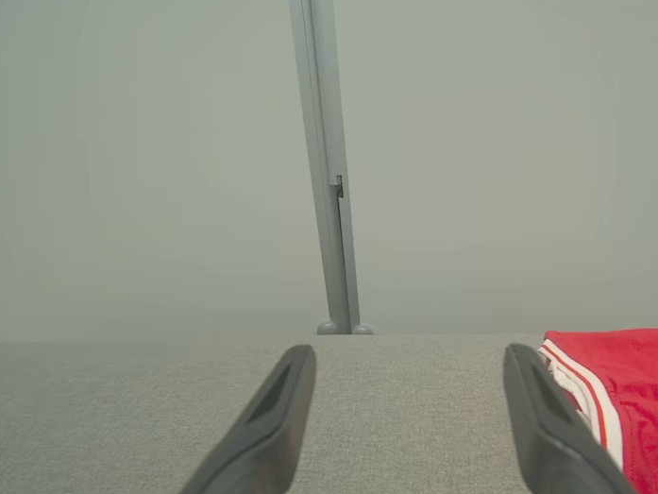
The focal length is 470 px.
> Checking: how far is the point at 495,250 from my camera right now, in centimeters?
73.8 centimeters
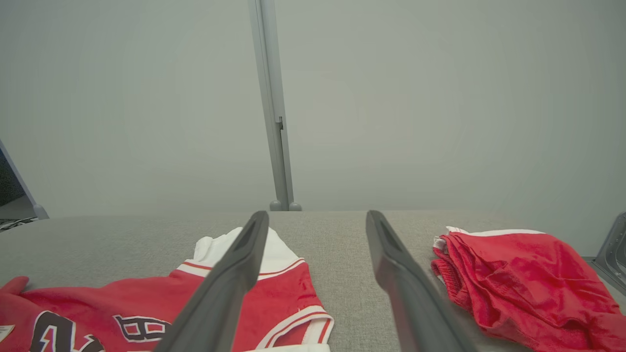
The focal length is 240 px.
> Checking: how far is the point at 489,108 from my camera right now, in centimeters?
58.8 centimeters
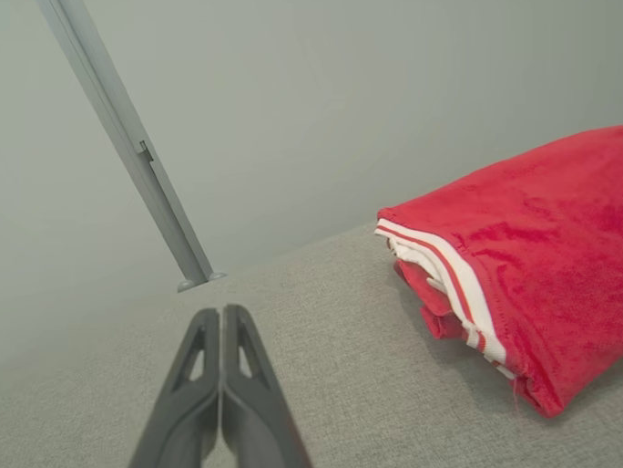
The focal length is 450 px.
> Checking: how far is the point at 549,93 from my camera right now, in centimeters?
76.6 centimeters
